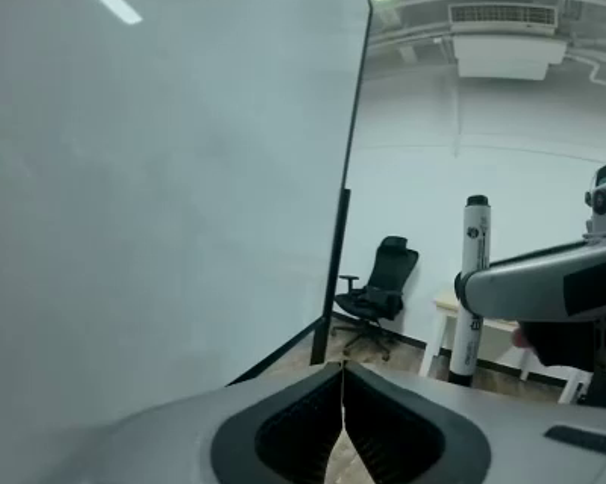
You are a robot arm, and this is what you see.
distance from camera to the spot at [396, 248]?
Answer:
203.1 centimeters.
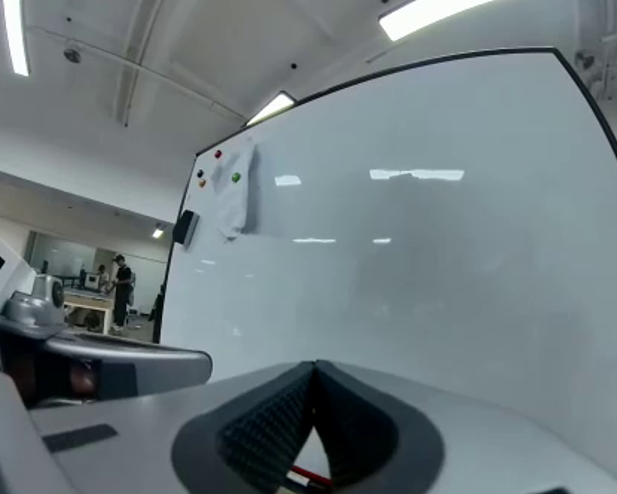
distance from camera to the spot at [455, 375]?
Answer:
25.7 centimeters.
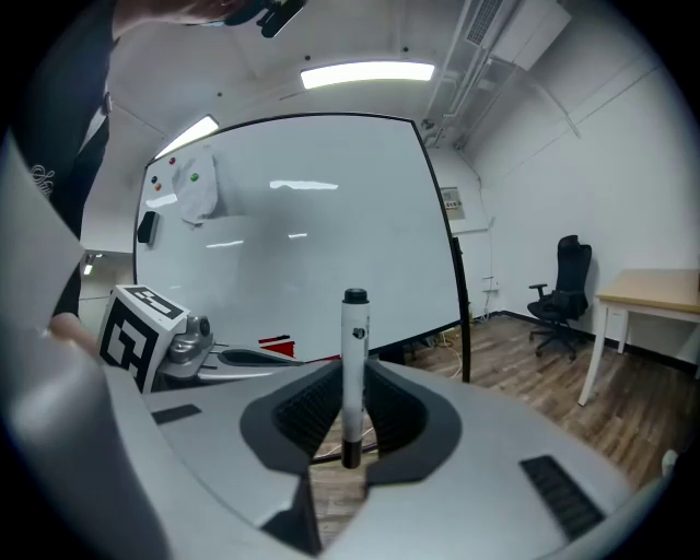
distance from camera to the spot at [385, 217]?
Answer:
50.7 centimeters.
